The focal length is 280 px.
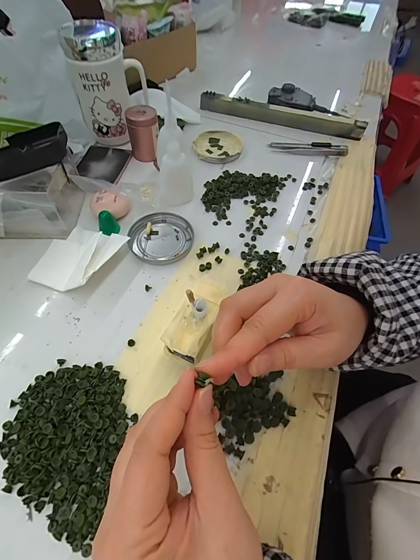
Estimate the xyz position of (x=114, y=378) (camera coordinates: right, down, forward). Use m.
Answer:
(-0.086, 0.089, 0.248)

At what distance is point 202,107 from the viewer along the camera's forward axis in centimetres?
52.8

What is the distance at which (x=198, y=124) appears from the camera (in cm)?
50.1

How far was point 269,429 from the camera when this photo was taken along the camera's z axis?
23.5cm

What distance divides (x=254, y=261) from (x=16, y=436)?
27.9 centimetres

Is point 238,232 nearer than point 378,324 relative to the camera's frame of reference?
No

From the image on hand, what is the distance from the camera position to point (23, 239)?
0.341 m

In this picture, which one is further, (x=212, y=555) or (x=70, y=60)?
(x=70, y=60)

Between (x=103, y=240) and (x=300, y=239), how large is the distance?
24.6 cm

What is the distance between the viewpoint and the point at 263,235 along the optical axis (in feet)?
1.174

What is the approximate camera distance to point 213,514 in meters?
0.126

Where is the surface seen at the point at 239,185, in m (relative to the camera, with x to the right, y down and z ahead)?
(0.043, -0.138, 0.401)

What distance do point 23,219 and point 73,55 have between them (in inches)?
8.89

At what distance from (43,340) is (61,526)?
150mm

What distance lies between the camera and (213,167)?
0.435 meters

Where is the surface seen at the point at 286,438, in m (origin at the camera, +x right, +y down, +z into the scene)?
(0.065, 0.133, 0.232)

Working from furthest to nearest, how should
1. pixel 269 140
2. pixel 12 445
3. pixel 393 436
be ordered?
pixel 269 140
pixel 393 436
pixel 12 445

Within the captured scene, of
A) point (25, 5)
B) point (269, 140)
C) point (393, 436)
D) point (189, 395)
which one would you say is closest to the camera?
point (189, 395)

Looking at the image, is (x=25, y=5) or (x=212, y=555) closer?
(x=212, y=555)

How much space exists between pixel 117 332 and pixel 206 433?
166 mm

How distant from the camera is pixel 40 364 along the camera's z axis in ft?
0.841

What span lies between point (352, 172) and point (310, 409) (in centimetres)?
35.9

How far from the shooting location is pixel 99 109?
1.315 ft
